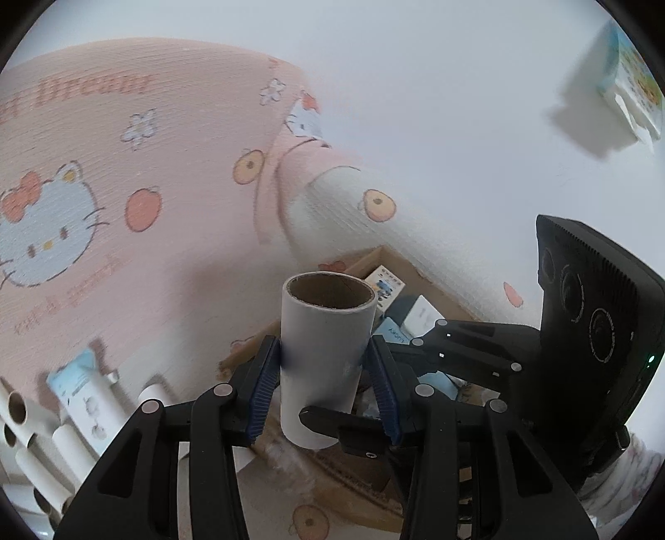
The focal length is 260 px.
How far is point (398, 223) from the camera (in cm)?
38.3
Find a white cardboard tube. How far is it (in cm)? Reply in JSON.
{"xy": [328, 298], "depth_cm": 13.7}
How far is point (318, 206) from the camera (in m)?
0.43
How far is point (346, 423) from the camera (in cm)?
10.0
